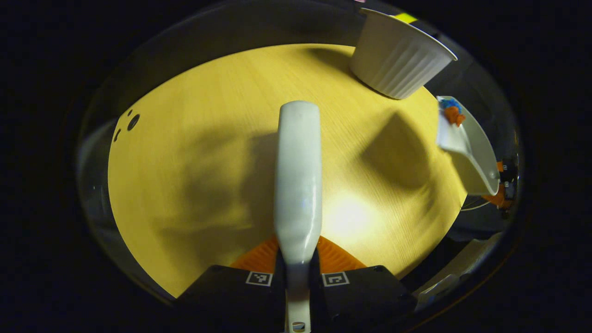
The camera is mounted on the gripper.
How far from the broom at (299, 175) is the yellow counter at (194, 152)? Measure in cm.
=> ~15.5cm
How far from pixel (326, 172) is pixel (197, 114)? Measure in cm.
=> ~21.3cm
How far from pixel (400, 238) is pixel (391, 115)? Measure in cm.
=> ~23.1cm
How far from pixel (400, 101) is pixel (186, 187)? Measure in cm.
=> ~41.3cm
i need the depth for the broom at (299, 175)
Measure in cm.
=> ~10.2cm
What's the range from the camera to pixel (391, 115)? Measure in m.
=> ~0.205m
